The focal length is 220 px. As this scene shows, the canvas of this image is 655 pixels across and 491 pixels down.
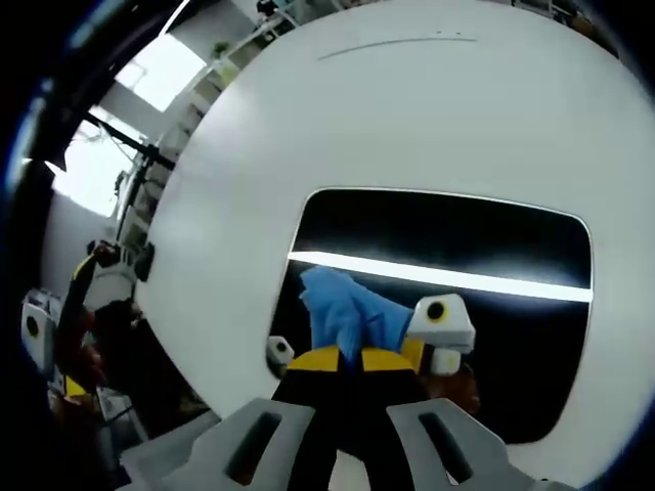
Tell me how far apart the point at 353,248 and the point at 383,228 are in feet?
0.080

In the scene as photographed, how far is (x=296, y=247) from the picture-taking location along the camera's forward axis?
17.2 centimetres

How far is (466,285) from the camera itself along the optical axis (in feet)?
0.366

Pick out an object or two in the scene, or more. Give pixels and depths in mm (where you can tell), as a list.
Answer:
- mirror (461, 246)
- cloth (343, 312): 110 mm

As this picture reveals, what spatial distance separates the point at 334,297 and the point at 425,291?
54 millimetres

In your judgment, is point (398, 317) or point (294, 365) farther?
point (398, 317)

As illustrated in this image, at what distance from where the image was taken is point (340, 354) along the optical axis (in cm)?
9.6

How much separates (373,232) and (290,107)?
9.48 inches

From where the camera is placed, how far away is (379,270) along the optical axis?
0.451 feet

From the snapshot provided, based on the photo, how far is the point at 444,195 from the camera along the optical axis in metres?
0.131

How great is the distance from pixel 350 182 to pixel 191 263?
244 mm

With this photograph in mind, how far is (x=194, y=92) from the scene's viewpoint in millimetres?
2495

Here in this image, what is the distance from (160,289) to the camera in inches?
11.69

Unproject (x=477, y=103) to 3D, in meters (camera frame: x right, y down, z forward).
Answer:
(0.130, -0.140, 0.139)

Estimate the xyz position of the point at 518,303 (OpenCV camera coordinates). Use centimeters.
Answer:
(10.5, 3.1, 9.3)

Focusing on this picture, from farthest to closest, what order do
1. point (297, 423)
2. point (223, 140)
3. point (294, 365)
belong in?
1. point (223, 140)
2. point (294, 365)
3. point (297, 423)

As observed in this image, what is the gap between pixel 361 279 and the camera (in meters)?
0.141

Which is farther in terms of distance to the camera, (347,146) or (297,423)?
(347,146)
